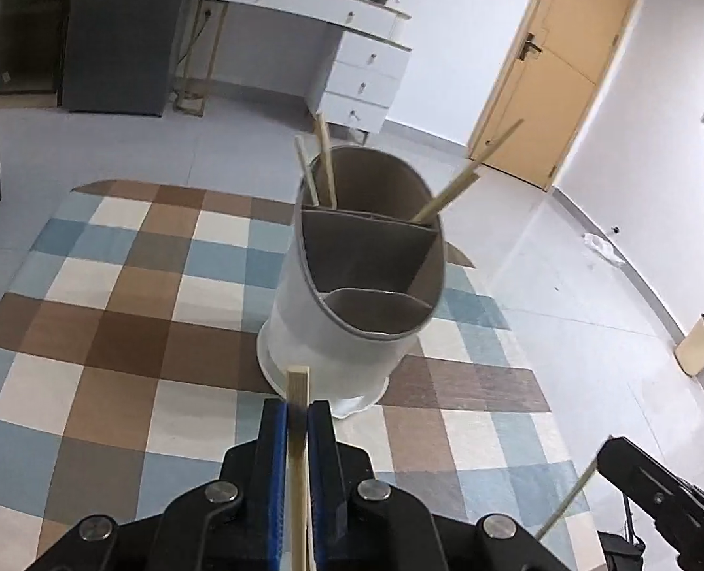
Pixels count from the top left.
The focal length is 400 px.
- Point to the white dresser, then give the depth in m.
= 334,47, 1.63 m
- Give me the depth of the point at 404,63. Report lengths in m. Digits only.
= 1.68
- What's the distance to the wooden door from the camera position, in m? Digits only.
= 2.27
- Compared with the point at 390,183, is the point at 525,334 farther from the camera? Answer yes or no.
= yes
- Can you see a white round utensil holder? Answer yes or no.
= yes
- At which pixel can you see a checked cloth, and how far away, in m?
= 86,366, 0.26 m
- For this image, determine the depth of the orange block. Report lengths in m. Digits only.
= not in this picture
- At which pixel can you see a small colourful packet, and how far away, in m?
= not found
